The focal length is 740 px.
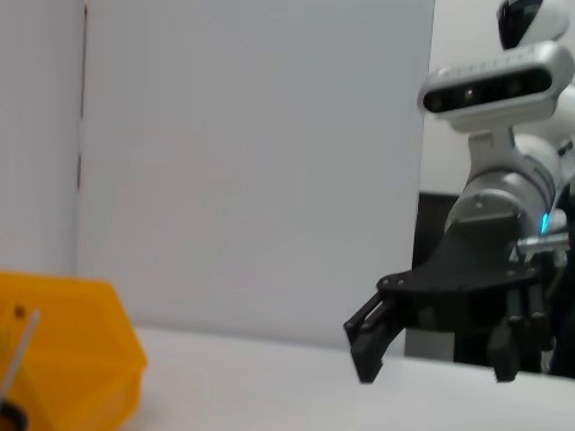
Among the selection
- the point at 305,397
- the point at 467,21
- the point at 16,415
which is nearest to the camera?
the point at 16,415

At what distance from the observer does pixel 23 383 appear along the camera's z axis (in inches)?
17.35

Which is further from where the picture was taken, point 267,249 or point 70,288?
point 267,249

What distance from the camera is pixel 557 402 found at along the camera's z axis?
2.372 feet

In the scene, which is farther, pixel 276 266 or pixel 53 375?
pixel 276 266

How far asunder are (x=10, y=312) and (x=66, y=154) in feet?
1.068

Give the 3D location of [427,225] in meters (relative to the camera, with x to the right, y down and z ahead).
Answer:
(0.490, 0.037, 2.614)

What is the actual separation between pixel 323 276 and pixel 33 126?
0.355 metres

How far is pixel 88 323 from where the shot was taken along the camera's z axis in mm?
571

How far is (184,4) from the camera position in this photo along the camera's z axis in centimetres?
84.7

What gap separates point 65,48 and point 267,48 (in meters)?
0.226

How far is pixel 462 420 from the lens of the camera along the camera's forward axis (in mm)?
662

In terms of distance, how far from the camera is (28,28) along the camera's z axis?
0.764 m

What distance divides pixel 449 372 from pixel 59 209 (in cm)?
47.0

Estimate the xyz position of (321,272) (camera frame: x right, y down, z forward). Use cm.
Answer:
(3.9, 6.6, 85.7)

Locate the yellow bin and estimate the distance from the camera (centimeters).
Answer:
(52, 349), 57.8 centimeters

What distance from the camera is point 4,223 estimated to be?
757 mm

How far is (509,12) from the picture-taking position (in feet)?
6.848
